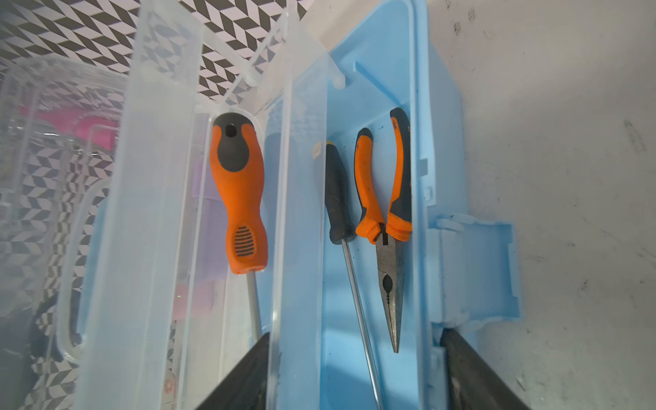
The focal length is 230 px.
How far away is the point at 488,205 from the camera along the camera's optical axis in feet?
0.459

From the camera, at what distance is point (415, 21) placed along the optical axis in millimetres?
99

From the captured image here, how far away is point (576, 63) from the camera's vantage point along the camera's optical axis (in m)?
0.122

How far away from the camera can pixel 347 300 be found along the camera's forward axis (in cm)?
19.7

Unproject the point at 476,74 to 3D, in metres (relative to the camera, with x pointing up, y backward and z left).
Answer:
(0.086, -0.156, -0.097)

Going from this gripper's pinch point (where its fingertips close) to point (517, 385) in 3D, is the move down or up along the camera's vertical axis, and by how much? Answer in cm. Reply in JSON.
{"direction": "down", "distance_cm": 3.5}

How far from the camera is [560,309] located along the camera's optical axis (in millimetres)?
113

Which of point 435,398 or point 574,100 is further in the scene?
point 574,100

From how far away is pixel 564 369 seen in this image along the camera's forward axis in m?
0.109

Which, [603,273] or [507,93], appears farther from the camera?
[507,93]

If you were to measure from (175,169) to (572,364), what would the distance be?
0.206m

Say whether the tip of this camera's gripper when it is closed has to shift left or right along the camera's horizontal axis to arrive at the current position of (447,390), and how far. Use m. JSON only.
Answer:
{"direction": "right", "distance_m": 0.033}

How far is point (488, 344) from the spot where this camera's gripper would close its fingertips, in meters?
0.092

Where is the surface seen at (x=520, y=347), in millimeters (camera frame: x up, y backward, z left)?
(-68, -121, -98)

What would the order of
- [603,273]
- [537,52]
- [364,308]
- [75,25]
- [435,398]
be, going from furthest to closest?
1. [75,25]
2. [364,308]
3. [537,52]
4. [603,273]
5. [435,398]

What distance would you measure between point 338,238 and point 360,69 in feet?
0.376

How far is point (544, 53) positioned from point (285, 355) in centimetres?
19.9

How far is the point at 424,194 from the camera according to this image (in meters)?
0.086

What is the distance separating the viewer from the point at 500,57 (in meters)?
0.148

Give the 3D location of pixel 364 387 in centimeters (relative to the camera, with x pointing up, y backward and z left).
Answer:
(-12.7, -17.5, -2.3)

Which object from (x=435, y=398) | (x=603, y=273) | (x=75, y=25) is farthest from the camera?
(x=75, y=25)

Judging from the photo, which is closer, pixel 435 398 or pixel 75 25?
pixel 435 398

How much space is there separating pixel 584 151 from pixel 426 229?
10.3 centimetres

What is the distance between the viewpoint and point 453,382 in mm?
77

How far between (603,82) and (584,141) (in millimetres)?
29

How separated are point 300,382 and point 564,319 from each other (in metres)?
0.128

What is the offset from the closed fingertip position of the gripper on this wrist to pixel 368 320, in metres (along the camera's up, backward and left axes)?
(-0.031, -0.086, -0.022)
